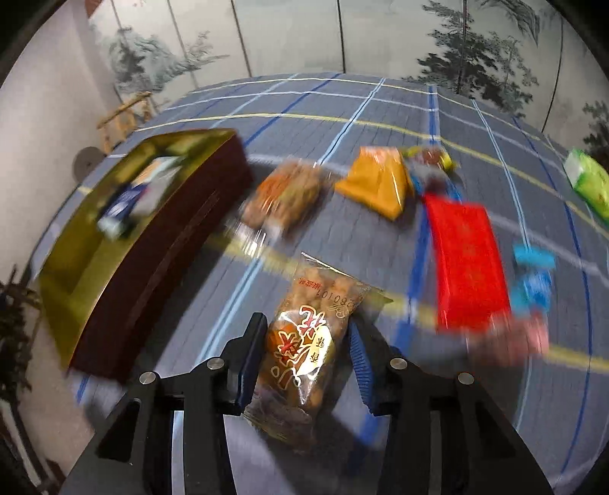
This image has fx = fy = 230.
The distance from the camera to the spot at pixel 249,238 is 172 millimetres.
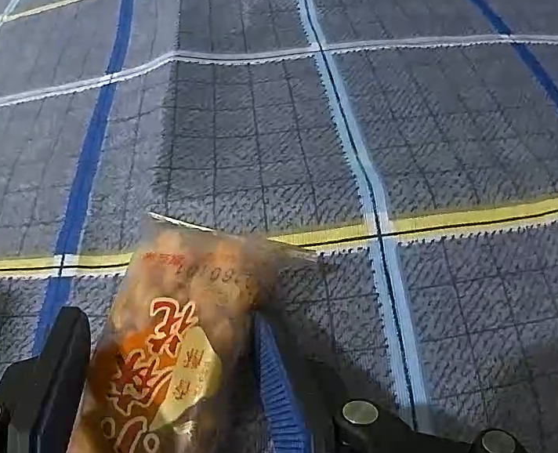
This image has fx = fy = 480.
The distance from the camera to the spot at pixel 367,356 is 127 millimetres.
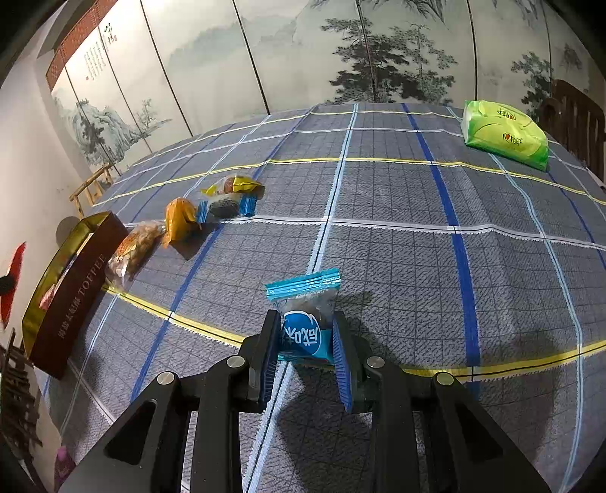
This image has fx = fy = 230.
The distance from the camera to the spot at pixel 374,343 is 116 millimetres.
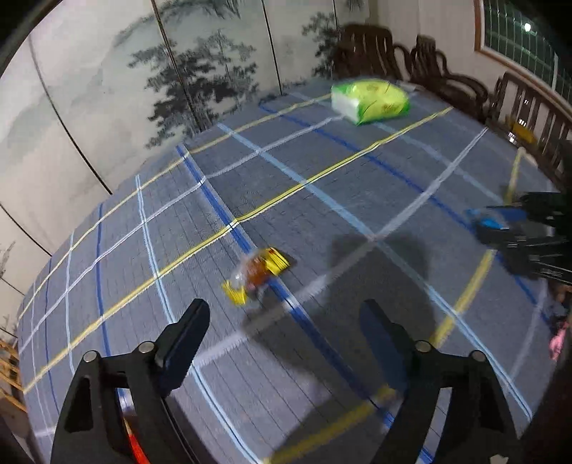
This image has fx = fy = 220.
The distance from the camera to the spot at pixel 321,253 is 201 millimetres.
